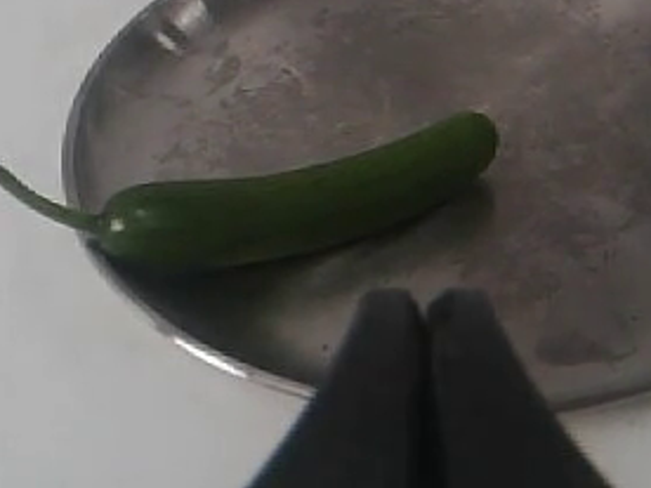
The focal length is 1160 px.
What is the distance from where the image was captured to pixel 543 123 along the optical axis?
0.393 meters

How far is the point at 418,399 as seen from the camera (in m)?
0.095

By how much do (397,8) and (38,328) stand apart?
191 mm

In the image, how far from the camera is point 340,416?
93 mm

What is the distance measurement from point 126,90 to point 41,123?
31mm

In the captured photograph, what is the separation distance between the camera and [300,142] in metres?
0.395

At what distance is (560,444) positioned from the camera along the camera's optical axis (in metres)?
0.089

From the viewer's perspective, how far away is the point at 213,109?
0.410 m

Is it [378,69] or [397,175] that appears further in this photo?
[378,69]

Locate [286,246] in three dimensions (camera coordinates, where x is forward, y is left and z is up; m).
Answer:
(0.343, 0.011, -0.001)

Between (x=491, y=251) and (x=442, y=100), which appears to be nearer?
(x=491, y=251)

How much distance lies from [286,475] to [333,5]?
0.384 meters

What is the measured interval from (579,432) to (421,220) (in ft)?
0.290

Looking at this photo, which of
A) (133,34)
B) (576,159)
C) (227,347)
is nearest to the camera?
(227,347)

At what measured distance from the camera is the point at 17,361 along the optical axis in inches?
13.15

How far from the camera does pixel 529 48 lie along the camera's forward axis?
0.426 meters

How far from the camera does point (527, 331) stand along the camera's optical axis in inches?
12.85

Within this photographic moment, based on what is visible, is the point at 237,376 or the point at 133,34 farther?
the point at 133,34

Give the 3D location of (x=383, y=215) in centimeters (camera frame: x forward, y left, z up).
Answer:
(35.0, -1.7, 0.8)

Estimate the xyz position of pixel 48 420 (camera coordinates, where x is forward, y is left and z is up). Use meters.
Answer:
(0.319, 0.071, -0.044)

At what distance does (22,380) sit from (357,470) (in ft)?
0.849

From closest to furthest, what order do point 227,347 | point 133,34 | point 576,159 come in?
1. point 227,347
2. point 576,159
3. point 133,34

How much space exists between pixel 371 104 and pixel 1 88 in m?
0.136
